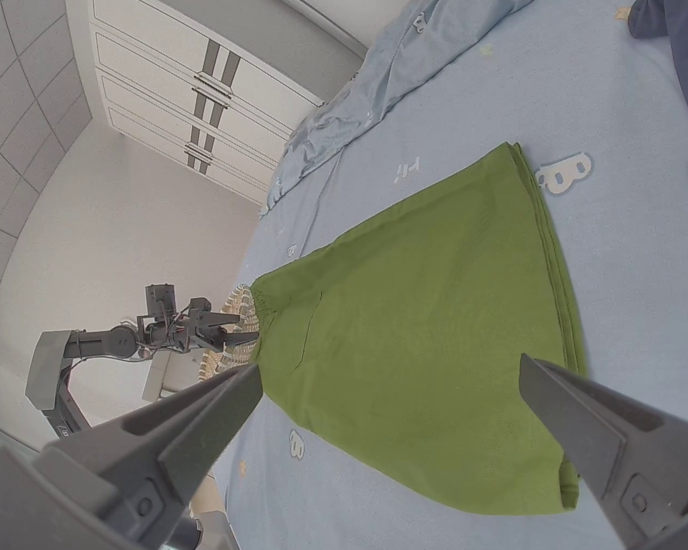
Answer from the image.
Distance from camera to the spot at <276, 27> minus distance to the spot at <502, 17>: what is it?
819 millimetres
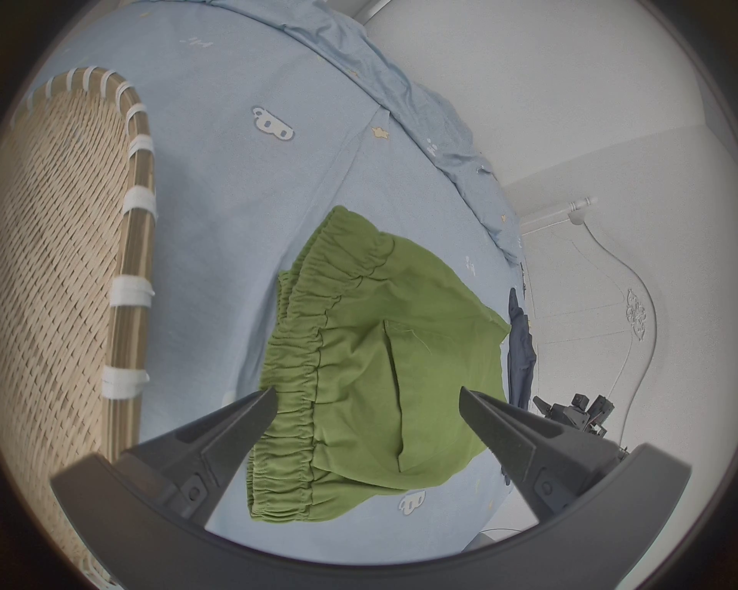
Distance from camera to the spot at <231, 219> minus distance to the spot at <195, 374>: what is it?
31 millimetres
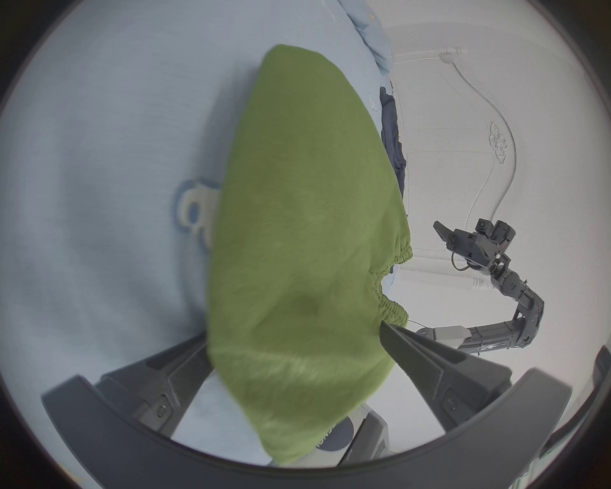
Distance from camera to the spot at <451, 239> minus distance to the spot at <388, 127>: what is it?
-149 millimetres
